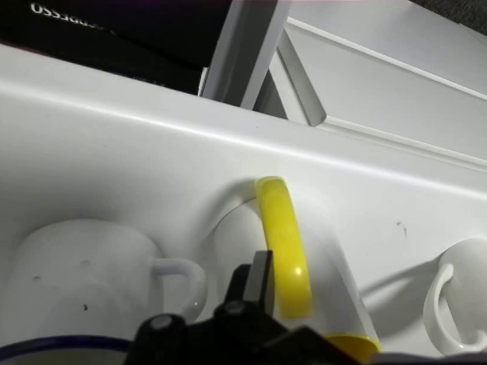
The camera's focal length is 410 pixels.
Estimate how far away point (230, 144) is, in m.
0.213
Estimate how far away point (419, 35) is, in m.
0.666
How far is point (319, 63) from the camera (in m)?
0.367
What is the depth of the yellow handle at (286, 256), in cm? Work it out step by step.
Real span ~ 7.0 cm
Endpoints: (271, 177), (298, 318)
Apparent span = sqrt((298 - 271)**2 + (318 - 177)**2) = 144 px
Depth = focal length * real span / apparent span = 410 * 7.0 / 144 = 19.9 cm
